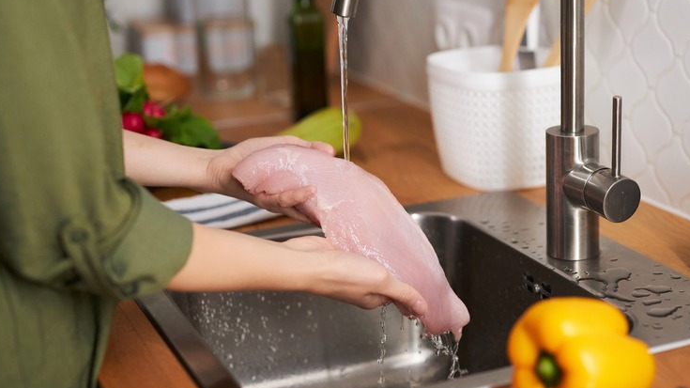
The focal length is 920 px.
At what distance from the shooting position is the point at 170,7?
223 centimetres

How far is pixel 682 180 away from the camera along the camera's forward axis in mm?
1206

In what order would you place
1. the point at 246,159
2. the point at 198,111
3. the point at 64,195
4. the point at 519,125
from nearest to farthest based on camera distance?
the point at 64,195 → the point at 246,159 → the point at 519,125 → the point at 198,111

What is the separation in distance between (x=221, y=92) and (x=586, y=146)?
1207mm

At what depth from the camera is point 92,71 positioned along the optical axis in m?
0.75

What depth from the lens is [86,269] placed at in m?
0.69

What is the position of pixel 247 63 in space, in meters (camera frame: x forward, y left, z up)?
(2.12, 0.22, 0.30)

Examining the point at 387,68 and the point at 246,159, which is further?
the point at 387,68

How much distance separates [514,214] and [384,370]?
0.92ft

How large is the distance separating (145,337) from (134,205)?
30 centimetres

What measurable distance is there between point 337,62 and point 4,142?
5.13 feet

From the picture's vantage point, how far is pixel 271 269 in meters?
0.78

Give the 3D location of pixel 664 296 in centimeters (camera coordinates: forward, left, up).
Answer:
(99, -34, -11)

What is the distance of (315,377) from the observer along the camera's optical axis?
122 centimetres

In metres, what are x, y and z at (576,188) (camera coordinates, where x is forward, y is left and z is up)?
(1.05, -0.26, 0.01)

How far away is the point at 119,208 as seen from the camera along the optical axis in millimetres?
706

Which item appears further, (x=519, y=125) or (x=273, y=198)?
(x=519, y=125)

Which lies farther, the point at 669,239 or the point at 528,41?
the point at 528,41

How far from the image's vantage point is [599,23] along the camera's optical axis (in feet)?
4.28

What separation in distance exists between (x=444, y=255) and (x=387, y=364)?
0.56 feet

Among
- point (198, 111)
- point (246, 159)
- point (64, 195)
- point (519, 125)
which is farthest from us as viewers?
point (198, 111)

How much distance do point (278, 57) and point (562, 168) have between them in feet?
4.32

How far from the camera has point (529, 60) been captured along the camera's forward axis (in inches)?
55.1
